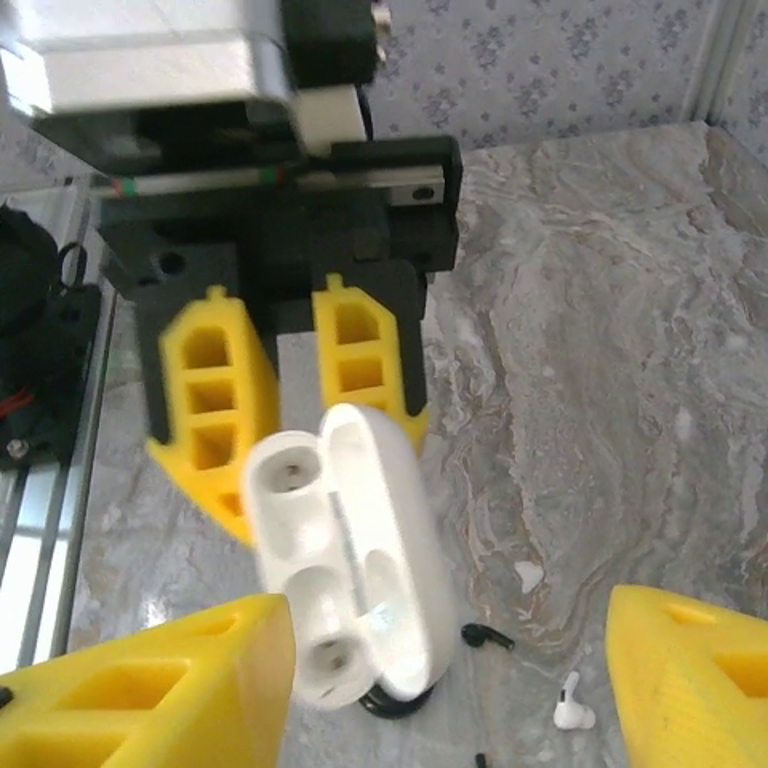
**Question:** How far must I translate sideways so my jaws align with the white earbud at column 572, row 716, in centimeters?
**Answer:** right 7.1 centimeters

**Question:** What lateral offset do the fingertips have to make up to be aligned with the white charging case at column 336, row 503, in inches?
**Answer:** left 1.0 inches

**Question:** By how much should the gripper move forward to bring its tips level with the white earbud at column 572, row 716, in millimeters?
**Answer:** 165 millimeters

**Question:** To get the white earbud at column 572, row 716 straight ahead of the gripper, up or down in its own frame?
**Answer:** down

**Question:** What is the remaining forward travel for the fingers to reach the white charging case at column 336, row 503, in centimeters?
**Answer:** 4.4 centimeters

